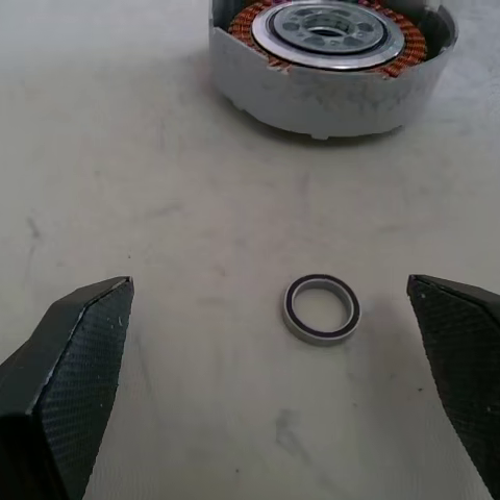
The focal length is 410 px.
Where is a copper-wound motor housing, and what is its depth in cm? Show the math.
Pixel: (319, 68)
Endpoints: (213, 69), (442, 69)
Span in pixels = 442 - 213 = 229 px
True span ≈ 8.7 cm
Depth = focal length · true span / span in pixels = 410 · 8.7 / 229 = 15.6 cm
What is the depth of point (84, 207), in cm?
13.4
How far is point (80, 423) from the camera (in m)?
0.070
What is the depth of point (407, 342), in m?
0.106
